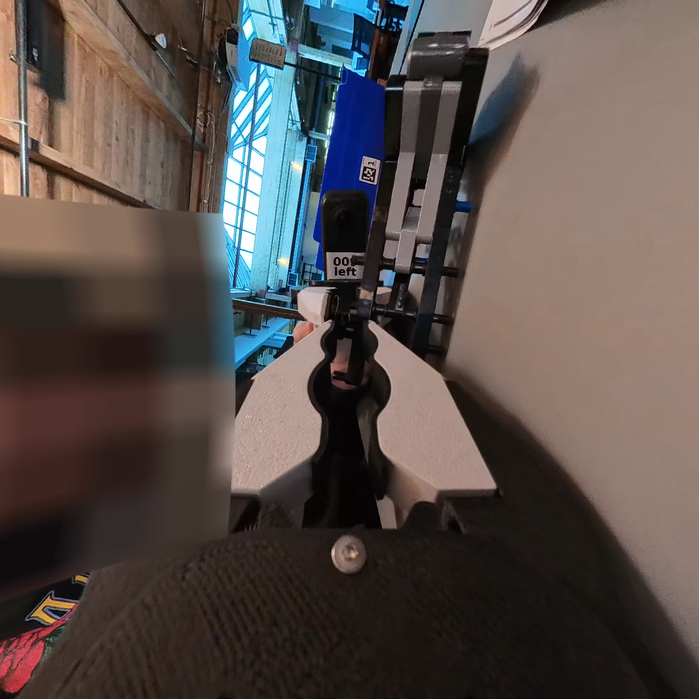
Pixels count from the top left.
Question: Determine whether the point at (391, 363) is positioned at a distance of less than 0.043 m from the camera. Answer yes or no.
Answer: no

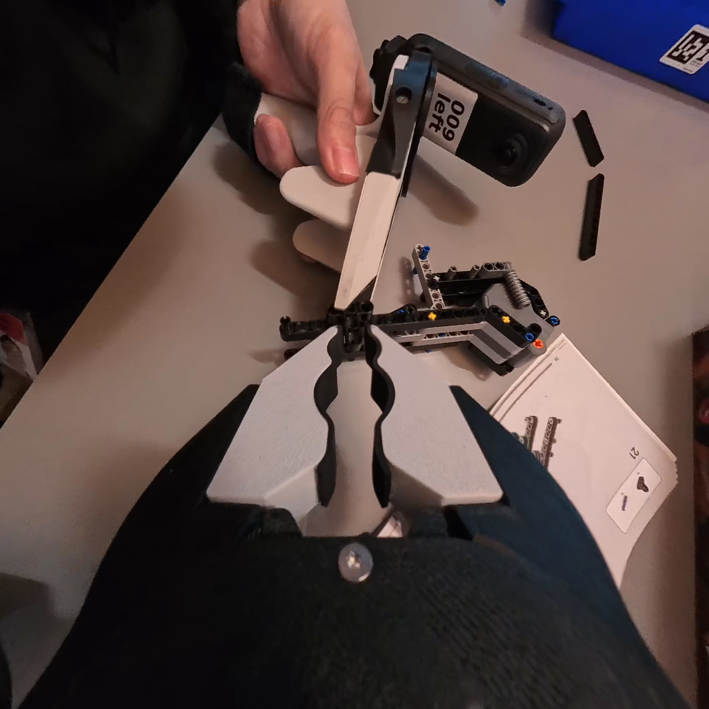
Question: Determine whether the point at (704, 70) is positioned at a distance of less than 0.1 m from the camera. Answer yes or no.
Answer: no

